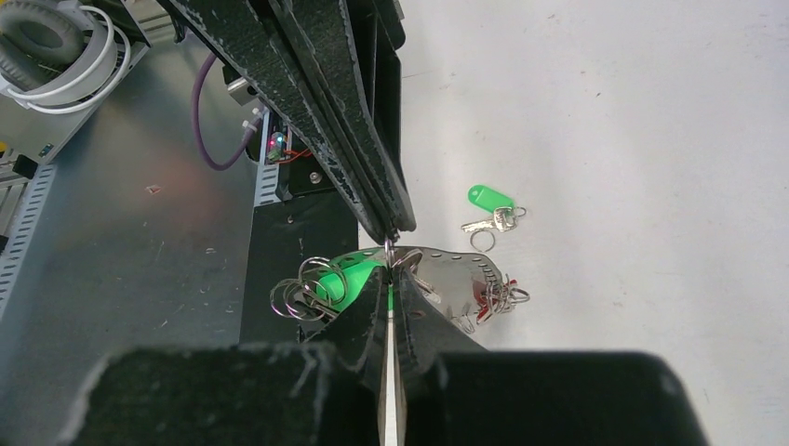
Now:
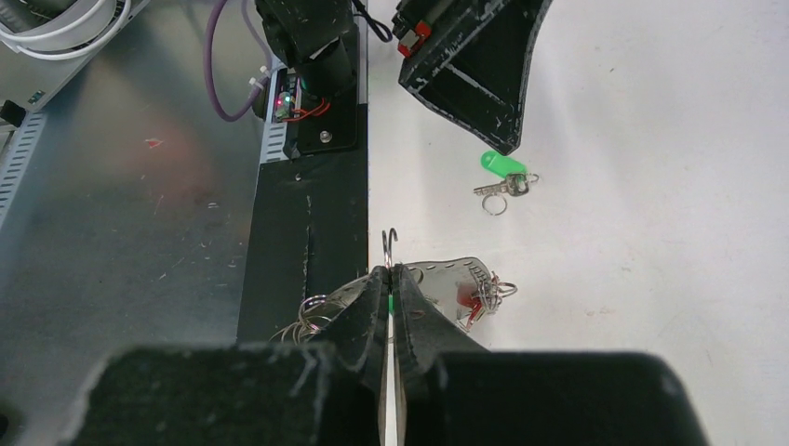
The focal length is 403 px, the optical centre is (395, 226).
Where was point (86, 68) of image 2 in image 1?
[93, 118]
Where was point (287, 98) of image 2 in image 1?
[280, 139]
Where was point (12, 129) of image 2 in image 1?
[26, 181]
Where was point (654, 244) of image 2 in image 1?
[645, 277]
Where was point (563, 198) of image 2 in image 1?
[551, 231]
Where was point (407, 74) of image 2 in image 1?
moved
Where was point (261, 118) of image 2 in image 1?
[255, 160]
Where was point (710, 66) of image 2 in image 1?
[699, 86]
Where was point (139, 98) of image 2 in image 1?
[140, 145]
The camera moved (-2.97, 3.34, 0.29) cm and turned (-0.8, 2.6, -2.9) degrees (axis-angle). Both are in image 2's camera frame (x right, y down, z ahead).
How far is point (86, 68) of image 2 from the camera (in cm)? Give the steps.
Match in image 1: (93, 118)
Lens distortion: small
Without the rotation = (93, 118) rotated by (0.8, -2.6, 2.9) degrees = (68, 92)
Shift in y = 92 - 68 = 24 px
Pixels from centre = 92 - 226 = -134 px
Depth = (focal length × move down - pixels from centre × move ahead) / shift = (403 × 3.34 - (-134) × 0.29) / 24 = (1346.02 - (-38.86)) / 24 = 1384.88 / 24 = 57.7 cm
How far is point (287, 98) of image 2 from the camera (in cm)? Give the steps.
Match in image 1: (280, 139)
Lens distortion: small
Without the rotation = (280, 139) rotated by (0.8, -2.6, 2.9) degrees = (264, 126)
Shift in y = 126 - 98 = 28 px
Pixels from centre = 126 - 226 = -100 px
Depth = (focal length × move down - pixels from centre × move ahead) / shift = (403 × 3.34 - (-100) × 0.29) / 28 = (1346.02 - (-29)) / 28 = 1375.02 / 28 = 49.1 cm
